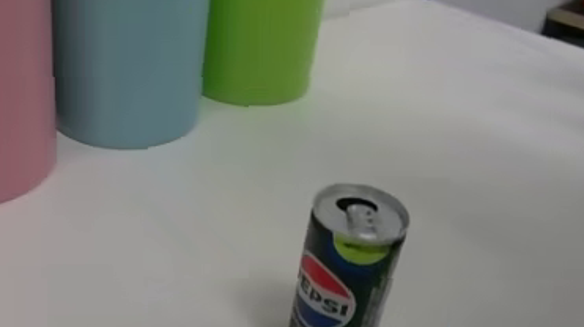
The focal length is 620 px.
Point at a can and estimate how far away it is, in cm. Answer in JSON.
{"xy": [350, 252], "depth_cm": 31.9}
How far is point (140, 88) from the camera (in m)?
0.55
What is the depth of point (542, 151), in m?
0.63
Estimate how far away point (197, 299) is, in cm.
41.4
